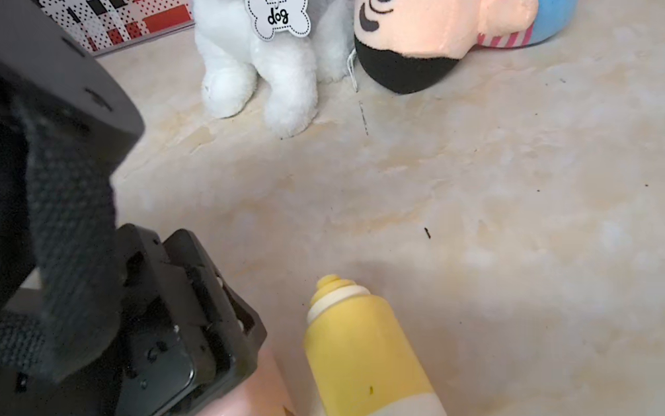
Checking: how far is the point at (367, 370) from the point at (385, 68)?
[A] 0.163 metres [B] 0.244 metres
[B]
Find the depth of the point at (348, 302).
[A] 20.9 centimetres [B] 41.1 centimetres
[A]
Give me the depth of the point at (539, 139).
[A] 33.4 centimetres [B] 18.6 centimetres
[A]
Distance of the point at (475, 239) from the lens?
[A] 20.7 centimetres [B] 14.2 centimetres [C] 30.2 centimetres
[C]
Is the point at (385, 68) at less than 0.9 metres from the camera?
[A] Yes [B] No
[A]
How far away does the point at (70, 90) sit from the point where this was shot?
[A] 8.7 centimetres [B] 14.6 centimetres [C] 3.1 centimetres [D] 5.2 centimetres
[A]
